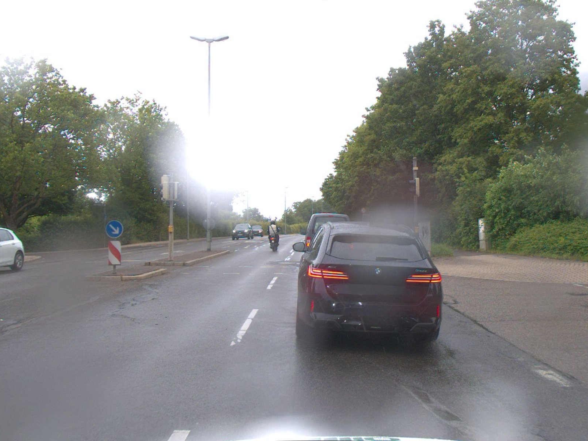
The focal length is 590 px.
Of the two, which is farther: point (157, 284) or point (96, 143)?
point (96, 143)

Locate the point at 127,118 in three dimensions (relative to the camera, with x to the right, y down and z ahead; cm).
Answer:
(-1573, -922, 5698)

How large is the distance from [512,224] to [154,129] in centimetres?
3950

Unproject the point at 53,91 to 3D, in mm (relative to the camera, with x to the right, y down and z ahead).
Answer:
(-19061, -9762, 47952)

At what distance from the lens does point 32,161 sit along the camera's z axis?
43129 millimetres

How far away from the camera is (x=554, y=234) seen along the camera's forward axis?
72.7ft

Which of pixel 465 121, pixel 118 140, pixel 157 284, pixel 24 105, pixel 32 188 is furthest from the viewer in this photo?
pixel 118 140

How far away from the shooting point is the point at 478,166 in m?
31.7

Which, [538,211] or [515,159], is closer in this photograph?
[538,211]

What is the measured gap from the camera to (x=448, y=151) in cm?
3552

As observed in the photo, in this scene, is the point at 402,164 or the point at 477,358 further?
the point at 402,164

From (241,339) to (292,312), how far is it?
965 millimetres

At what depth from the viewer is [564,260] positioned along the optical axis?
20503 millimetres

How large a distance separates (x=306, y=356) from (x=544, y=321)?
4.61 meters

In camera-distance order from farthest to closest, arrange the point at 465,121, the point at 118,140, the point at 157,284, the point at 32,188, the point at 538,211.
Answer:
the point at 118,140, the point at 32,188, the point at 465,121, the point at 538,211, the point at 157,284

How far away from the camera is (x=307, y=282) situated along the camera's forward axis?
6794 mm

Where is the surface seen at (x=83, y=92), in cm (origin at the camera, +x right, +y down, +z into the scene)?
(-1561, -910, 4480)

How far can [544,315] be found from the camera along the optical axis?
985 cm

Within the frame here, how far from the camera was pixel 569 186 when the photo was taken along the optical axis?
76.6ft

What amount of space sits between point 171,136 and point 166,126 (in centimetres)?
192

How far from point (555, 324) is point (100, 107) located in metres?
43.6

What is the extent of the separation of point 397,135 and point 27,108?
1054 inches

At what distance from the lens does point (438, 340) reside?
263 inches
